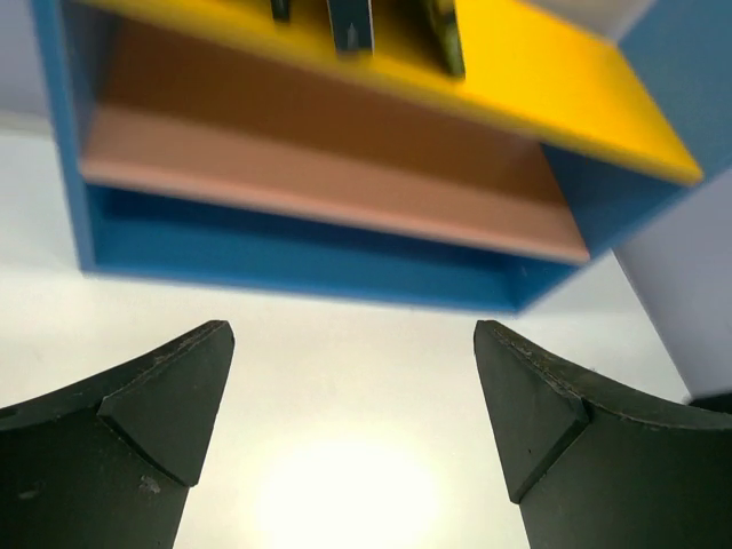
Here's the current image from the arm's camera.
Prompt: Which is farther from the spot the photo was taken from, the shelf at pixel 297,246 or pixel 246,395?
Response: The shelf at pixel 297,246

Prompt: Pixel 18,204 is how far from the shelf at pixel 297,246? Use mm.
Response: 258 millimetres

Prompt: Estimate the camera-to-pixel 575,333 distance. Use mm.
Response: 630 millimetres

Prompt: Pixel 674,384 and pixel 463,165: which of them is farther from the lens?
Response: Pixel 674,384

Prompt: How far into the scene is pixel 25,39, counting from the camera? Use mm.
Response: 396 millimetres

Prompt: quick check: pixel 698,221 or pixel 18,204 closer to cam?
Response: Pixel 18,204

